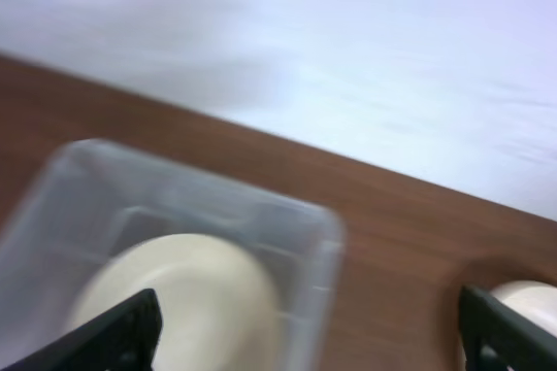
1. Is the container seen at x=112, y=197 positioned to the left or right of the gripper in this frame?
left
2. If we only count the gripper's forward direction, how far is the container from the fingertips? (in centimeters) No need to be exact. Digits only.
28
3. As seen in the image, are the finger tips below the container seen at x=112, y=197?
yes
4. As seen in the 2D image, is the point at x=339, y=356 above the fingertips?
no
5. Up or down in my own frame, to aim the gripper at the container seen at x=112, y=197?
down
